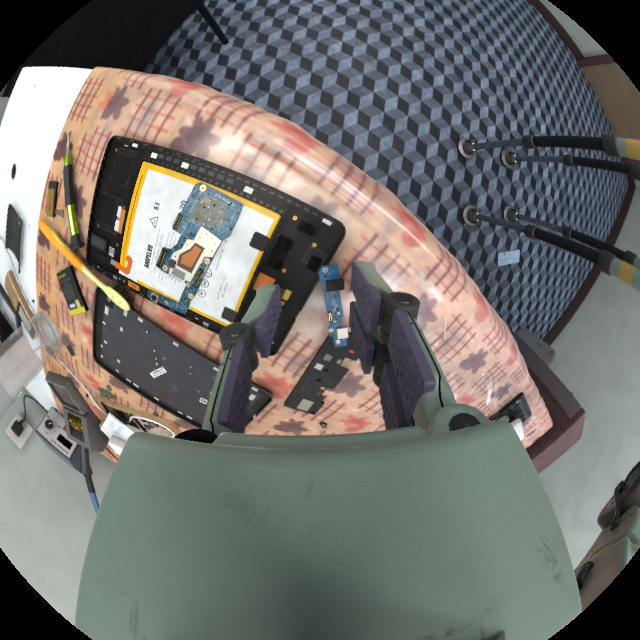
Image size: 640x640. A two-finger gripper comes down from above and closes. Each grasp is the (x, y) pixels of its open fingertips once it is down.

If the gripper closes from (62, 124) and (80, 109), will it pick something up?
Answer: No

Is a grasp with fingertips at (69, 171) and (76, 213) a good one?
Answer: No

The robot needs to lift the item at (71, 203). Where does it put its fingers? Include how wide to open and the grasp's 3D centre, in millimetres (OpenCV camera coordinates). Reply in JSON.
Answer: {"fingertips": [[62, 200], [84, 182]], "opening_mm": 45, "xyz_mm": [-228, -118, 106]}

